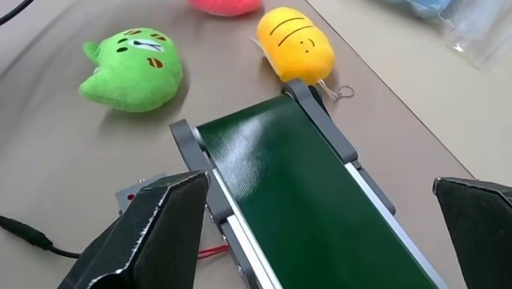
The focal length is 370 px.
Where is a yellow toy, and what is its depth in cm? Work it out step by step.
Pixel: (297, 48)
Endpoints: (271, 65), (321, 31)
Size in pixels = √((321 - 271)² + (65 - 31)²) = 60 px
Actual size ≈ 6.0 cm
Distance from the camera = focal length · actual size / size in pixels = 370 · 6.0 / 60 = 37.0 cm
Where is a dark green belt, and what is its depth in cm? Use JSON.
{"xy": [343, 267], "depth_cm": 21.1}
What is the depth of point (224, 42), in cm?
42.5
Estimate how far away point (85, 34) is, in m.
0.420
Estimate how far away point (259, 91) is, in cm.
38.4
